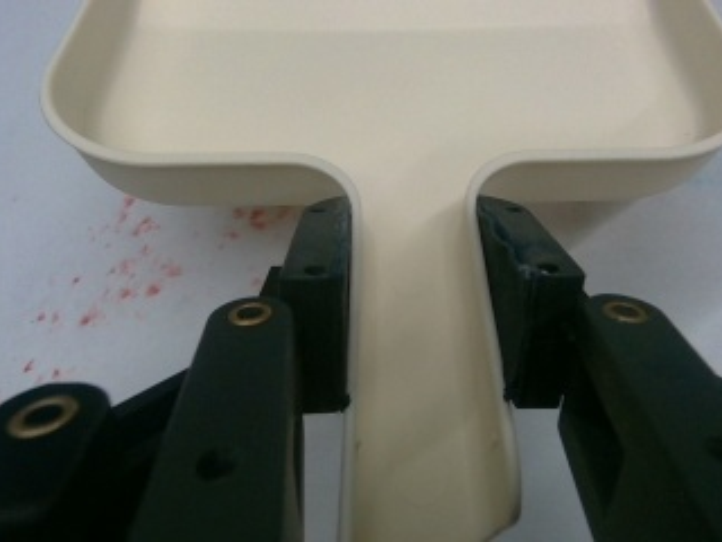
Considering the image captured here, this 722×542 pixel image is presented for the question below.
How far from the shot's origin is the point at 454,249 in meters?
0.109

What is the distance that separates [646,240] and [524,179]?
0.226 feet

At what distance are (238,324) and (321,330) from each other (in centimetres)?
1.4

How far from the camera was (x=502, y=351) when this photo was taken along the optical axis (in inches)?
3.38

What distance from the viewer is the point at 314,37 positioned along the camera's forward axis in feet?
0.497

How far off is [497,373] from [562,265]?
23 mm

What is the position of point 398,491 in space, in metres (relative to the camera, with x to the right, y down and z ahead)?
(0.007, 0.040, 0.089)

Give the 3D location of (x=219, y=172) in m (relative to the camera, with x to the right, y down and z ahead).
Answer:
(-0.030, -0.021, 0.106)

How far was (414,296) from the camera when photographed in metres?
0.107

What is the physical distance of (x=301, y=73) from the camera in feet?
0.472

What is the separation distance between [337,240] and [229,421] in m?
0.041

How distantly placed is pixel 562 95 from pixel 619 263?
0.177 feet

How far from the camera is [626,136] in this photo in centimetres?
12.6

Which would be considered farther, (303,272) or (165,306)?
(165,306)

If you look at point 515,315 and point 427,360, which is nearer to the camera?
point 515,315

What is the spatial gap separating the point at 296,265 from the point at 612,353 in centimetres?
4.9

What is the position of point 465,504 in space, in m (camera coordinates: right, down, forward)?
(0.019, 0.042, 0.087)

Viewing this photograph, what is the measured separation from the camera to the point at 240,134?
0.438 ft

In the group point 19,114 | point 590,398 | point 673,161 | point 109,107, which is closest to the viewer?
point 590,398

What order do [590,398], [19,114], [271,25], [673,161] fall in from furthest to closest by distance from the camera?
1. [19,114]
2. [271,25]
3. [673,161]
4. [590,398]

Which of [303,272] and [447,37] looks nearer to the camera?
[303,272]

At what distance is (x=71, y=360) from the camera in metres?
0.163

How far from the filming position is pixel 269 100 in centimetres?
13.9
